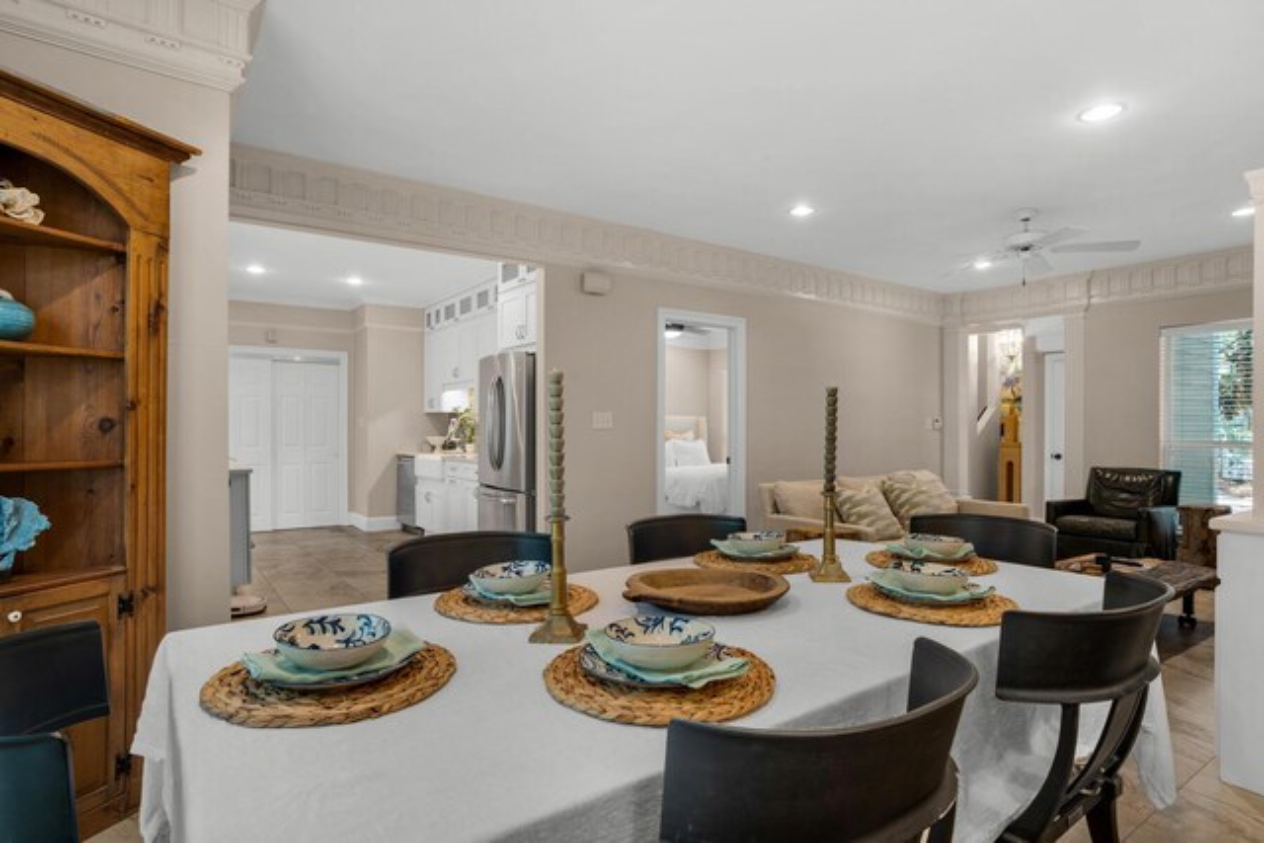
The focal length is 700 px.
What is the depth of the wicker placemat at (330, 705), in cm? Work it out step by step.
Edges: (199, 701), (452, 679)
True size ≈ 36.4 cm
Size in the image = √((452 − 199)² + (701 − 679)²) = 254 px
Depth = focal length × true size / size in the image = 700 × 36.4 / 254 = 100.3 cm
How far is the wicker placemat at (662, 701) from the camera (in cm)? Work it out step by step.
Edges: (543, 685), (775, 687)
True size ≈ 33.4 cm
Size in the image = √((775 − 543)² + (687 − 685)²) = 232 px
Depth = focal length × true size / size in the image = 700 × 33.4 / 232 = 100.8 cm
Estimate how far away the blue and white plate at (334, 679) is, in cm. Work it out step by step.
Edges: (257, 681), (413, 660)
True size ≈ 23.1 cm
Size in the image = √((413 − 257)² + (681 − 660)²) = 157 px
Depth = focal length × true size / size in the image = 700 × 23.1 / 157 = 103.0 cm
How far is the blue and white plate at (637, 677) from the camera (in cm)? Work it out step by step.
Edges: (582, 667), (748, 667)
True size ≈ 25.6 cm
Size in the image = 748 − 582 = 166 px
Depth = focal length × true size / size in the image = 700 × 25.6 / 166 = 108.0 cm
